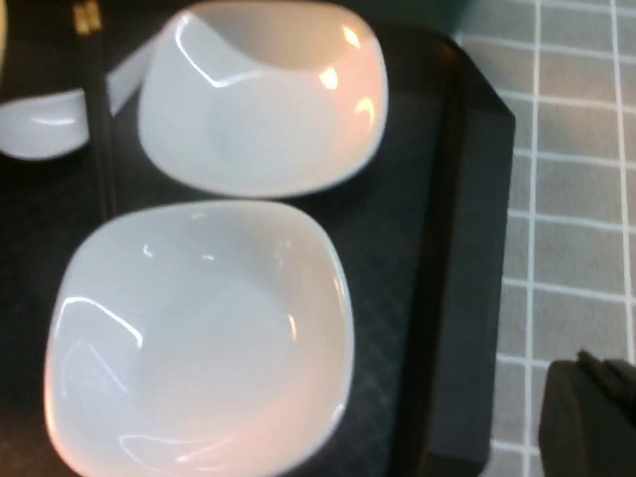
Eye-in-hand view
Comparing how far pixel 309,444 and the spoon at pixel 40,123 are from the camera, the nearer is pixel 309,444.
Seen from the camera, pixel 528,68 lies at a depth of 37.7 cm.
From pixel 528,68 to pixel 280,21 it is 15.9 cm.
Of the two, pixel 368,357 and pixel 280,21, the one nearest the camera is pixel 368,357.
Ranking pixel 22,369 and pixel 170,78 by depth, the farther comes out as pixel 170,78.
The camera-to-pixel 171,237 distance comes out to 30.9 cm.
